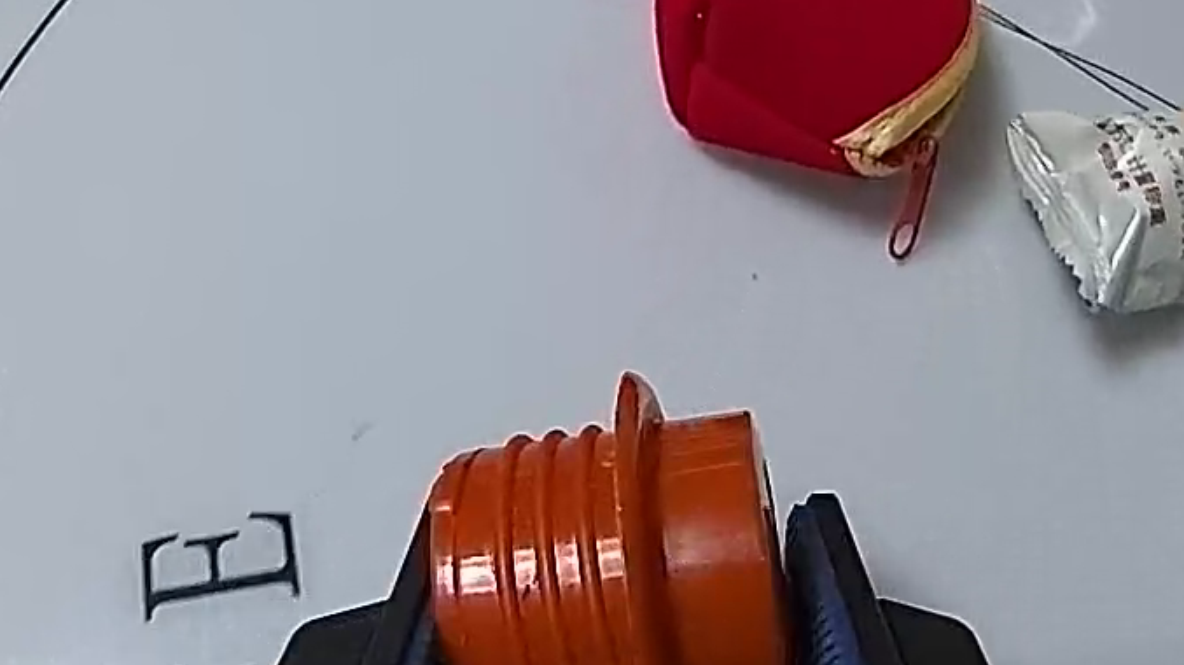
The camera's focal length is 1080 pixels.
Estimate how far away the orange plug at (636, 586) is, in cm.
9.7
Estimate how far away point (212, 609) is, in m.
0.139
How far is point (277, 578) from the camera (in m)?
0.142
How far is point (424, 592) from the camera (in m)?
0.096
